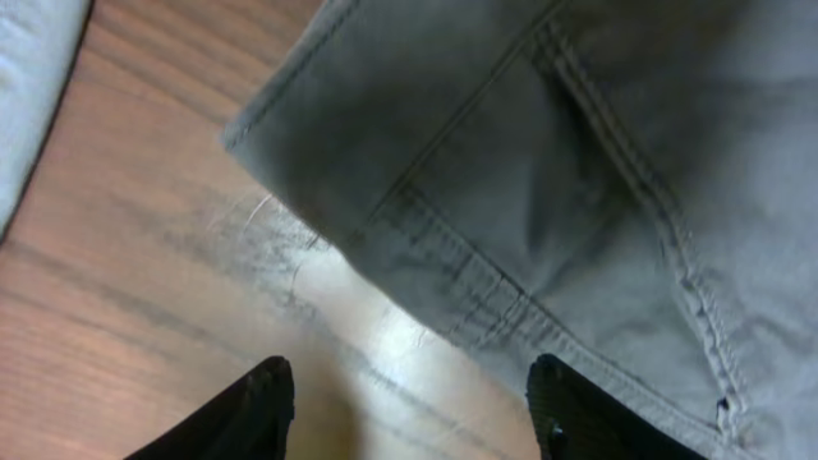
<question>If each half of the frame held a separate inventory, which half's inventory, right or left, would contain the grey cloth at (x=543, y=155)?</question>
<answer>right</answer>
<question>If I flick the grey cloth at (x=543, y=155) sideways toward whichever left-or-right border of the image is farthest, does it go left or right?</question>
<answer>left</answer>
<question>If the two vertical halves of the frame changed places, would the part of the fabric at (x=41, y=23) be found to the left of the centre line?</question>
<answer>no</answer>
